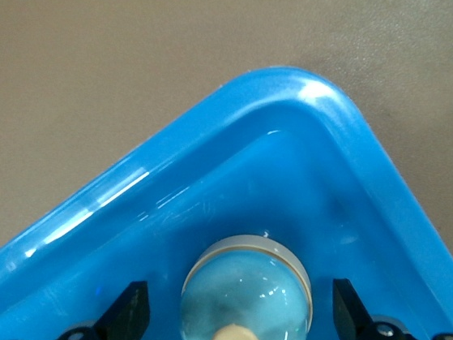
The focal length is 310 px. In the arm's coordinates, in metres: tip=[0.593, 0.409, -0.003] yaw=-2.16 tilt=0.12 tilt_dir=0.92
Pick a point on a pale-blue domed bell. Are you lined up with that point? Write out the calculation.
Pale-blue domed bell: at (252, 320)
Where the gripper would land: (240, 285)
Error right in the image ≈ 0.012 m
Error up in the image ≈ 0.006 m (as if seen from straight overhead; perspective puts the point's pixel below the landing spot)
Image right, in the arm's axes = (cos(yaw), sin(yaw)) = (cos(-2.16), sin(-2.16)) = (-0.556, -0.831)
Image up, in the arm's axes = (-sin(yaw), cos(yaw)) = (0.831, -0.556)
Move = error right · image right + error up · image up = 0.012 · (-0.556, -0.831) + 0.006 · (0.831, -0.556) = (-0.002, -0.013) m
Target = tip + move = (0.593, 0.409) + (-0.002, -0.013) = (0.591, 0.396) m
Distance to move = √((-0.002)² + (-0.013)²) = 0.013 m
Lined up (within 0.02 m)? 0.013 < 0.02, so yes
